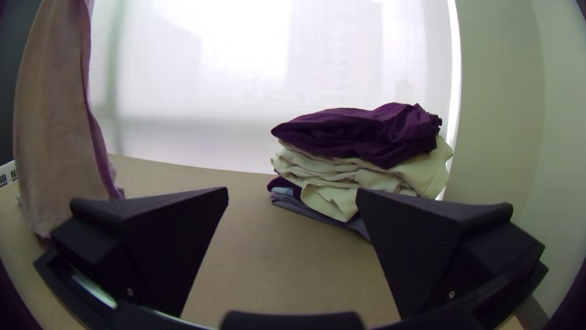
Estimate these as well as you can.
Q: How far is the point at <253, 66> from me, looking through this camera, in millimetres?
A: 597 millimetres
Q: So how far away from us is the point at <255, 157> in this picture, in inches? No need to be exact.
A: 26 inches
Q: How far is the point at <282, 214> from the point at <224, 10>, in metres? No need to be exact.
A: 0.62 metres
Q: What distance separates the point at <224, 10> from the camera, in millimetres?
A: 560 millimetres
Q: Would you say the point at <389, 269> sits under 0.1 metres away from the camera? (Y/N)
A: Y
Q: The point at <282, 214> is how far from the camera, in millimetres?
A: 370 millimetres
